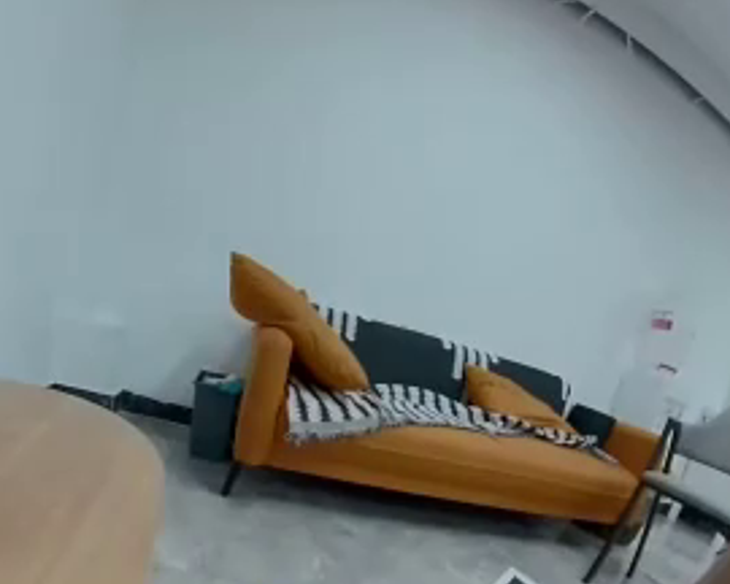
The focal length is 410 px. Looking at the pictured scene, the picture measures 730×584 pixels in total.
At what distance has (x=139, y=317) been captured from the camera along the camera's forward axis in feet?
5.007

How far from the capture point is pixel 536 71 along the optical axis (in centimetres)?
211.0

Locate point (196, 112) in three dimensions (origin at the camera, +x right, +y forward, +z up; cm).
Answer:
(-65.5, 161.0, 78.0)

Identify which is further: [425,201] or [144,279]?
[425,201]

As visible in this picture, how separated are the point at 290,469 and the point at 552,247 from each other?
1.698 meters

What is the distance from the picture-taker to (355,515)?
121.0 cm

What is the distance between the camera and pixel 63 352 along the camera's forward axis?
133.7cm

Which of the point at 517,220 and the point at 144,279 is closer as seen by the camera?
the point at 144,279

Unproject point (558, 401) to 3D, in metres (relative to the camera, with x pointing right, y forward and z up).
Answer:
(0.993, 2.018, -0.505)

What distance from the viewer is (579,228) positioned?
2.153 m

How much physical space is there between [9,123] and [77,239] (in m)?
0.638

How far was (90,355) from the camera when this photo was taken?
4.579 ft

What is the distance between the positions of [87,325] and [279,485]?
1.009 metres

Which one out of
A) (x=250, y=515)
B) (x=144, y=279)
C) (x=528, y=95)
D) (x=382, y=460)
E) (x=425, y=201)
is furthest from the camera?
(x=528, y=95)

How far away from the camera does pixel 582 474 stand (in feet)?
4.393

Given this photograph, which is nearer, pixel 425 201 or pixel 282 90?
pixel 282 90

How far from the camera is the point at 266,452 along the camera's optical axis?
1.059 metres

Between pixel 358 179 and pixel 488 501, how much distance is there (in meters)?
1.355

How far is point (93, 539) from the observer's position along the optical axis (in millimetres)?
156

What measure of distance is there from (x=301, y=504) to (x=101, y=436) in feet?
3.469

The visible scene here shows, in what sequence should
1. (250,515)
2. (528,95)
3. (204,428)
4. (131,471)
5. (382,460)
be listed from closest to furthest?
1. (131,471)
2. (250,515)
3. (382,460)
4. (204,428)
5. (528,95)

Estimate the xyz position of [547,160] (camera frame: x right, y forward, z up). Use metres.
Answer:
(0.913, 2.104, 0.669)

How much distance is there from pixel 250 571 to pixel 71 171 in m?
1.437
